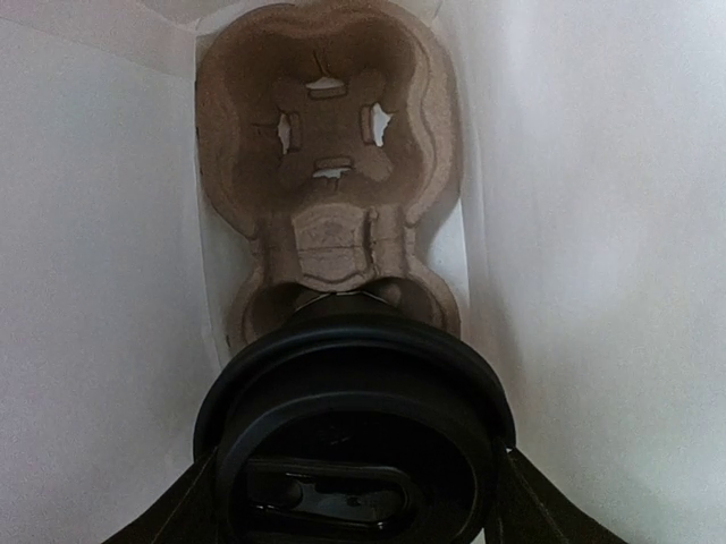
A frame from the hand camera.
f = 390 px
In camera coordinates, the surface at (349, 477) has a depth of 3.1 in.
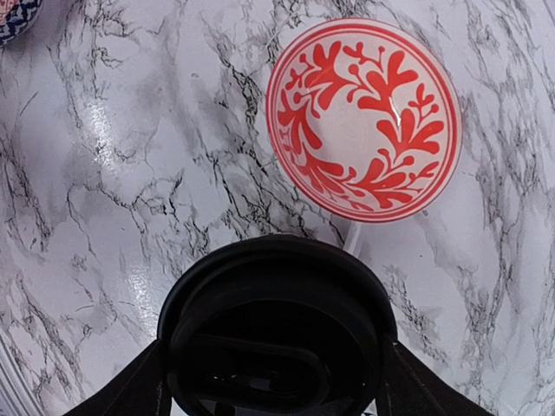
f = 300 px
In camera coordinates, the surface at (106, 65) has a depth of 7.7 in.
